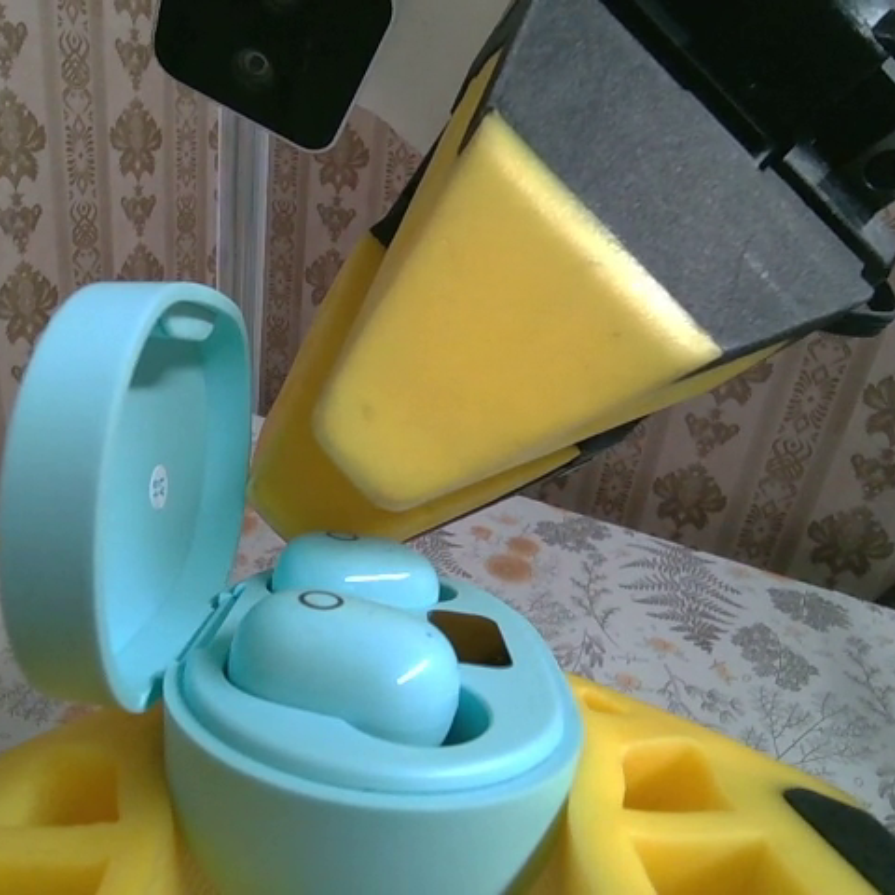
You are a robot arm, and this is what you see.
Tell me how far into the scene the seated earbud at <368, 662> sits, measured from the camera.

5.7 centimeters

So how far away from us is the charging case in this picture?

5.1 centimeters

In the actual world, the seated earbud at <368, 662> is how far from the charging case at <345, 812>?

1.1 centimeters

need width of the seated earbud at <368, 662>

1.0 centimeters

